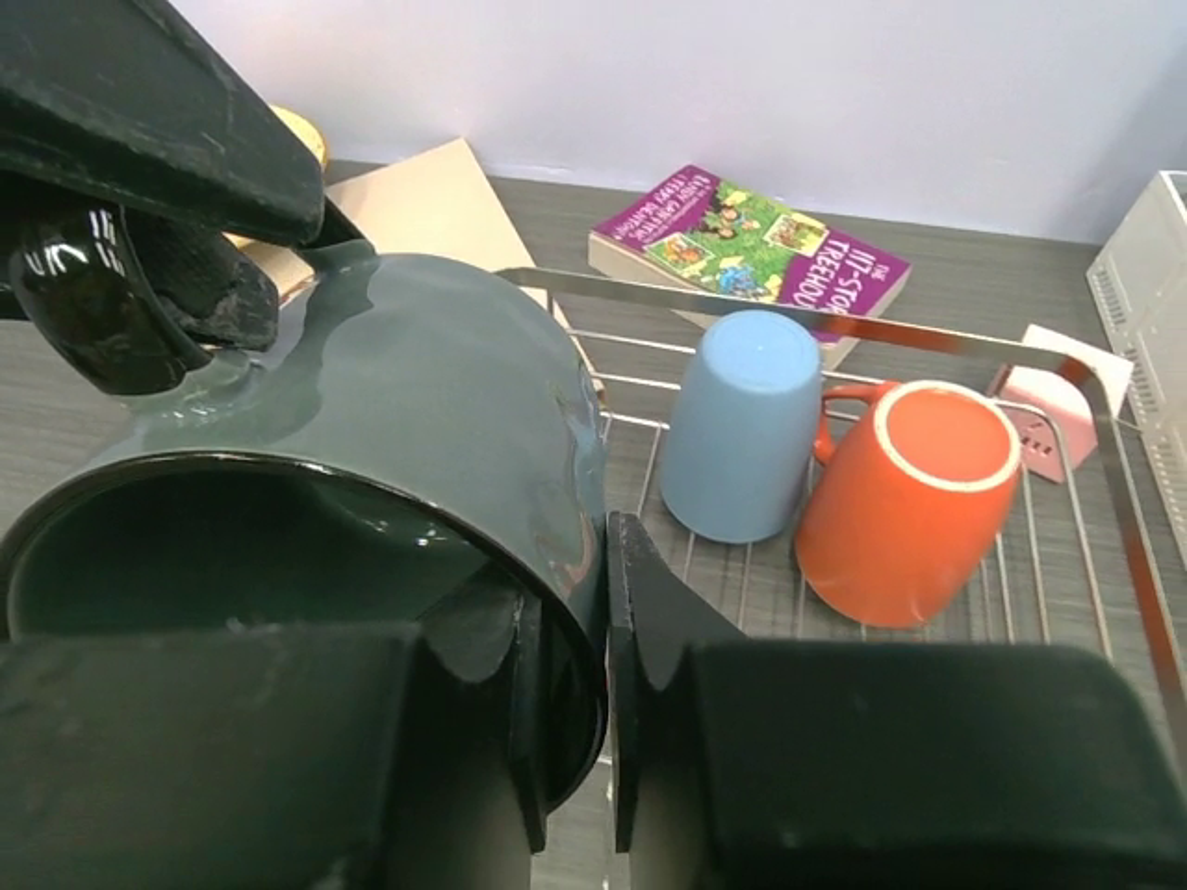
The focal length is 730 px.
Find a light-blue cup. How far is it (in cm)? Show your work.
Location: (748, 406)
Endpoints: (673, 410), (810, 442)
Size in pixels = √((810 − 673)² + (442 − 410)²) = 141 px
Physical size ≈ 6.5 cm
Depth = focal length × physical size ÷ size in pixels = 730 × 6.5 ÷ 141 = 33.7 cm
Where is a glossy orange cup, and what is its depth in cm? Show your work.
Location: (909, 505)
Endpoints: (819, 485), (1002, 523)
Size in pixels = √((1002 − 819)² + (523 − 485)²) = 187 px
Physical size ≈ 7.6 cm
Depth = focal length × physical size ÷ size in pixels = 730 × 7.6 ÷ 187 = 29.7 cm
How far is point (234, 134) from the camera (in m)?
0.09
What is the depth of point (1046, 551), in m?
0.41
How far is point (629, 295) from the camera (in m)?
0.38
